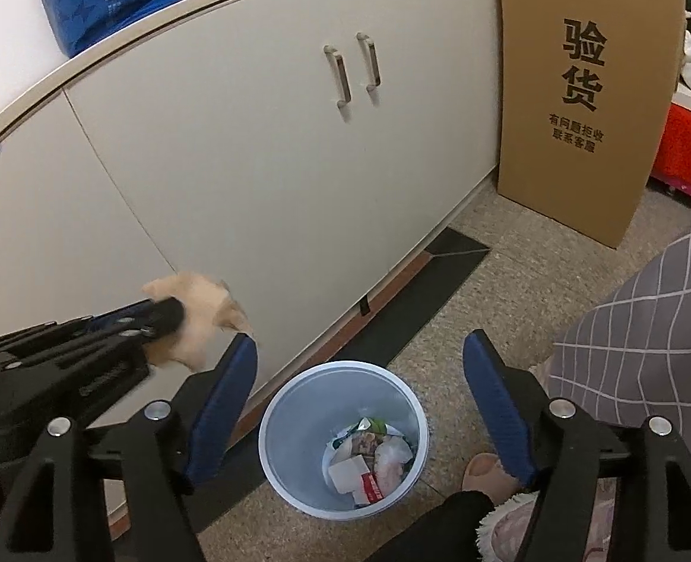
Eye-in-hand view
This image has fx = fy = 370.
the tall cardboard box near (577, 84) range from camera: 638 mm
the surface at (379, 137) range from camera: 629 mm
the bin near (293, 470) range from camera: 560 mm
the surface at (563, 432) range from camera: 65 mm
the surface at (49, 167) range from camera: 287 mm
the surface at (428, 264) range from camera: 980 mm
